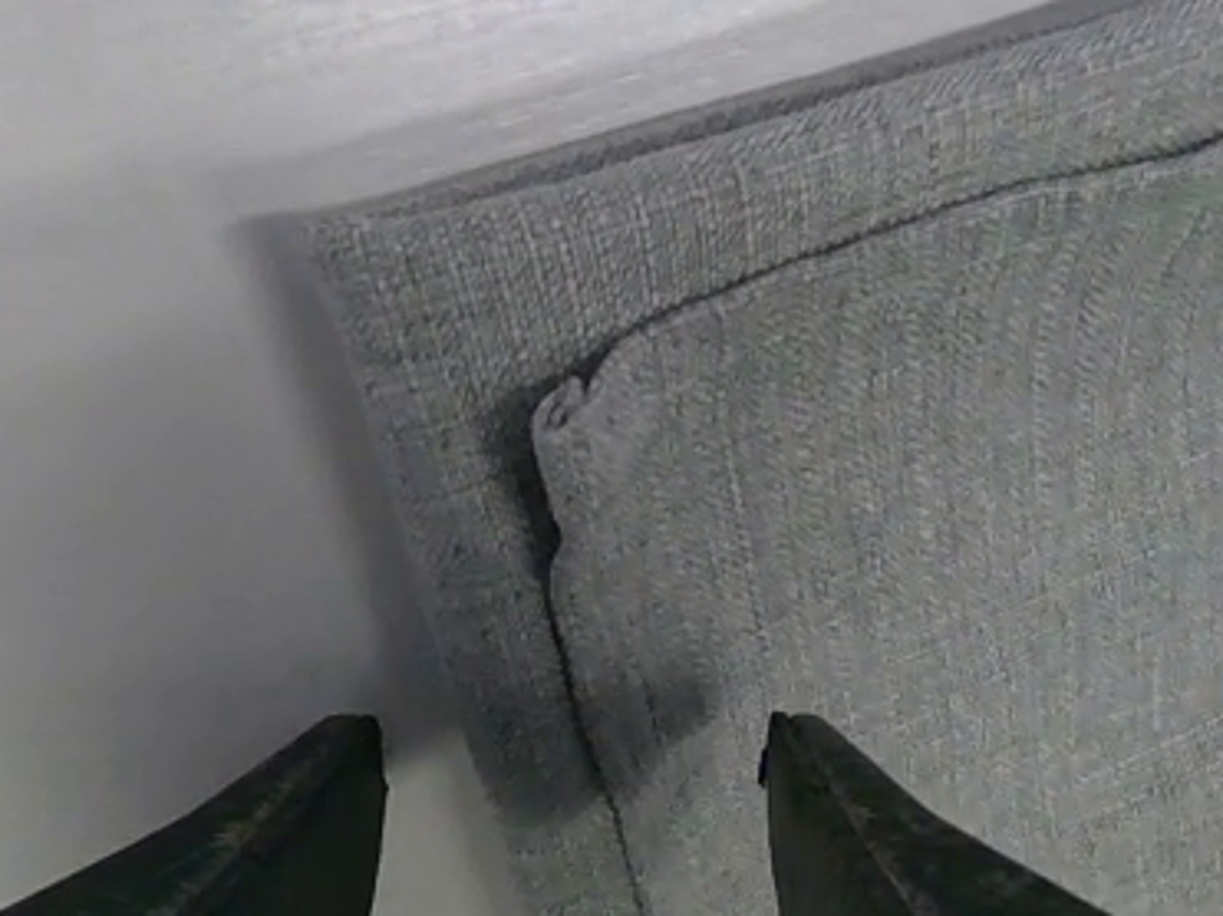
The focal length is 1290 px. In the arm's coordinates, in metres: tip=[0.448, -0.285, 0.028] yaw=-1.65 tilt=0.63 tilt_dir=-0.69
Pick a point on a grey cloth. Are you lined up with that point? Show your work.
Grey cloth: pixel (1122, 410)
Spot straight below the gripper: (550, 704)
Offset right in the image ≈ 0.082 m
Offset up in the image ≈ 0.030 m
Image right, in the arm's axes = (cos(yaw), sin(yaw)) = (cos(-1.65), sin(-1.65)) = (-0.079, -0.997)
Image up, in the arm's axes = (-sin(yaw), cos(yaw)) = (0.997, -0.079)
Move = offset right · image right + offset up · image up = 0.082 · (-0.079, -0.997) + 0.030 · (0.997, -0.079) = (0.023, -0.084) m
New position = tip + move = (0.448, -0.285) + (0.023, -0.084) = (0.471, -0.369) m
Distance to move = √(0.023² + (-0.084)²) = 0.087 m
Lined up (within 0.02 m)? 0.087 ≥ 0.02, so no
